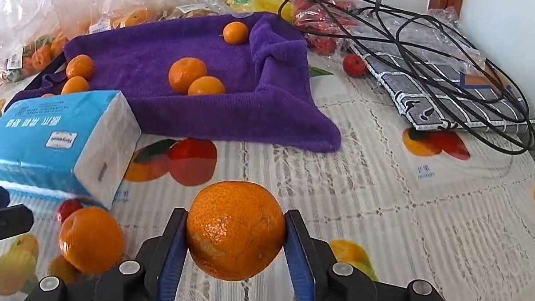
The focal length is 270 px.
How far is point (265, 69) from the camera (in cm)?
24.8
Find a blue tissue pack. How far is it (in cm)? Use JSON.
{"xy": [59, 146], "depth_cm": 16.3}
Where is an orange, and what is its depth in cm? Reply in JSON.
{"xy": [234, 222], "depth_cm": 9.8}
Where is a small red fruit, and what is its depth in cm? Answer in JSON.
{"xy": [66, 206], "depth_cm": 17.2}
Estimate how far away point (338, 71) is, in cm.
29.2
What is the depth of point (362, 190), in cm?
18.5
